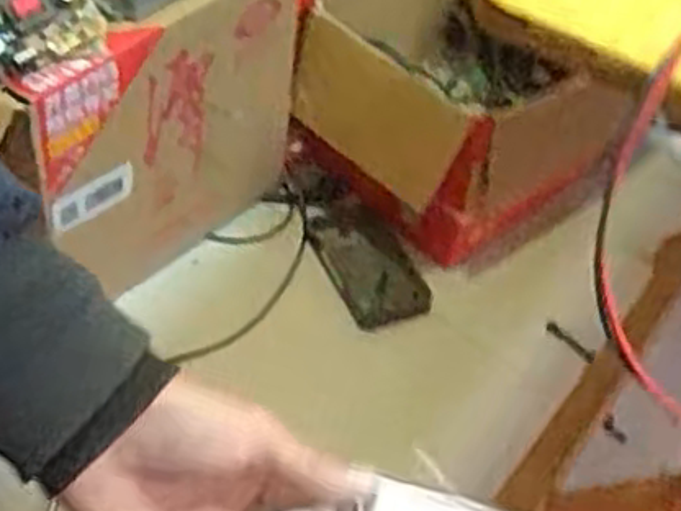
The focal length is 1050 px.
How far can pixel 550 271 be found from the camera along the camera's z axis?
1138 millimetres

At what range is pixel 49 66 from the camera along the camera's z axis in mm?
828

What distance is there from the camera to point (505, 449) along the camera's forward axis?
3.119 feet

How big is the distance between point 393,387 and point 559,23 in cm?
57.1

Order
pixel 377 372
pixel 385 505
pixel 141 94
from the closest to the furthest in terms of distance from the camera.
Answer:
pixel 385 505, pixel 141 94, pixel 377 372

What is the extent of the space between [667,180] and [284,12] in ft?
1.772

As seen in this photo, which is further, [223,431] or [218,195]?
[218,195]

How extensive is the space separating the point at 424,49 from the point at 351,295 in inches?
12.71

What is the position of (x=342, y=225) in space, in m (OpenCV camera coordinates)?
(0.002, -0.030, 1.137)

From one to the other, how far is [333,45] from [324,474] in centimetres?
67.0

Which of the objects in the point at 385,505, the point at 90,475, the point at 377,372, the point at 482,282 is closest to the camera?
the point at 90,475

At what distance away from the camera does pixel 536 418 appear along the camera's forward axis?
3.220 feet

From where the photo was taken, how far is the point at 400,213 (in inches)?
43.06

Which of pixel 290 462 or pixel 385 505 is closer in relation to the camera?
pixel 290 462

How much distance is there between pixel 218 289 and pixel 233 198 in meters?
0.104

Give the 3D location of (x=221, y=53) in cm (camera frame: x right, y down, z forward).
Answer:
(-10.4, -17.4, 94.2)

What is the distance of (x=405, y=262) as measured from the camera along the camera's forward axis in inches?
43.78

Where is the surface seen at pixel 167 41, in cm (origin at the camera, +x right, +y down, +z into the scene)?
(-14.3, -17.4, 89.2)

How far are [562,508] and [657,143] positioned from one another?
680 millimetres

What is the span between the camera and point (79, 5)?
33.02 inches

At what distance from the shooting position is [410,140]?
3.434ft

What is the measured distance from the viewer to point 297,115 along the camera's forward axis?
3.587 ft

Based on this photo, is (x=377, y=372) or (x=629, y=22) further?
(x=377, y=372)
